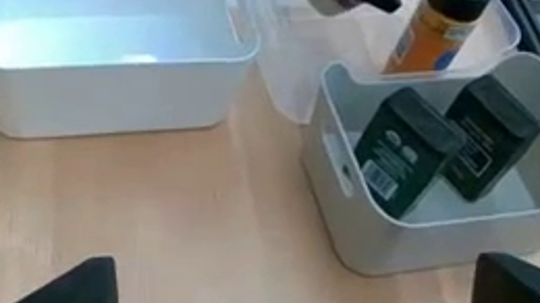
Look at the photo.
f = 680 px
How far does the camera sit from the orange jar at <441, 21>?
51.5 cm
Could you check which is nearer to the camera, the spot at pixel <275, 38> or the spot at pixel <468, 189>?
the spot at pixel <468, 189>
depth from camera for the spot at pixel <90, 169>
48.2 cm
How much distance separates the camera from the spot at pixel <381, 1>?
47.6 cm
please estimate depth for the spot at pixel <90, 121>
47.4 cm
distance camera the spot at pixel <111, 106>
46.3 cm
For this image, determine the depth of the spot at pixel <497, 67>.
53.7 cm
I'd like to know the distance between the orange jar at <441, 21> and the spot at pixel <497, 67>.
6.2 cm
